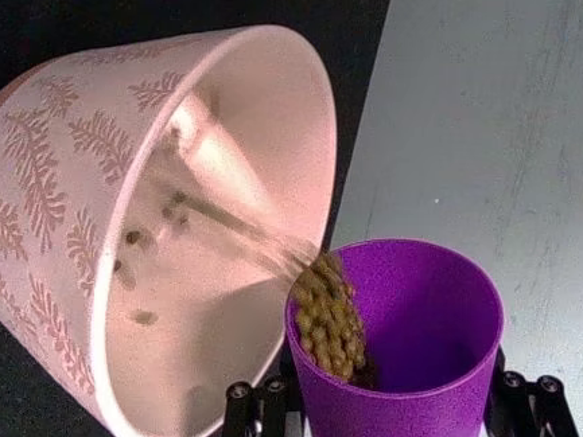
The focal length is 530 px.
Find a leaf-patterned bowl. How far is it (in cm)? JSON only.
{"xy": [43, 164], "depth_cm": 12.8}
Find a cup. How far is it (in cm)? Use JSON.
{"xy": [396, 344], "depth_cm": 16.4}
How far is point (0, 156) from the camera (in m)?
0.140
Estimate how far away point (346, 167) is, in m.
0.479
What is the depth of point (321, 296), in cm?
15.0
